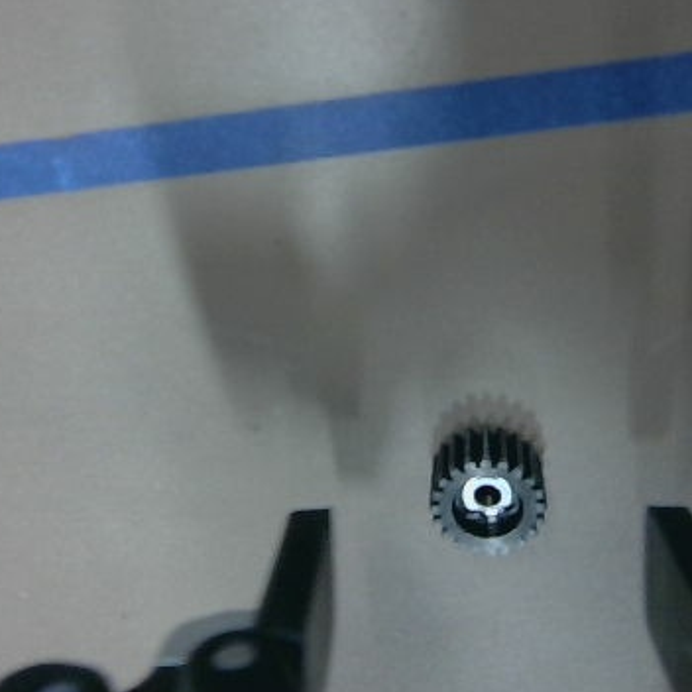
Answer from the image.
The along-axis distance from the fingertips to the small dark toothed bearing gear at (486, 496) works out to 0.4 inches.
